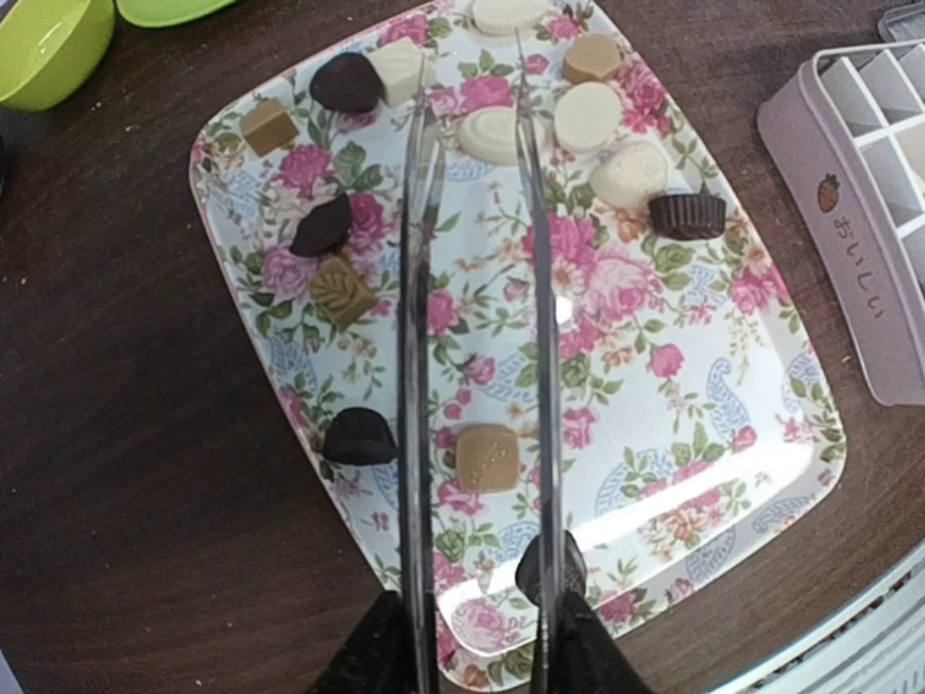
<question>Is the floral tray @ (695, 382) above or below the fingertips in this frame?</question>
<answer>Above</answer>
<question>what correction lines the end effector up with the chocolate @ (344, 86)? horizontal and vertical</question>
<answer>Left 6.1 cm; up 12.1 cm</answer>
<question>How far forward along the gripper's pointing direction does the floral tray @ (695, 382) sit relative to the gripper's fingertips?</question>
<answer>Approximately 11.4 cm</answer>
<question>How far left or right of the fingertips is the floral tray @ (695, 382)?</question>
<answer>Right 9.4 cm</answer>
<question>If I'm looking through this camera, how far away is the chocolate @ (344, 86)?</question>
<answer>Approximately 19.0 cm</answer>
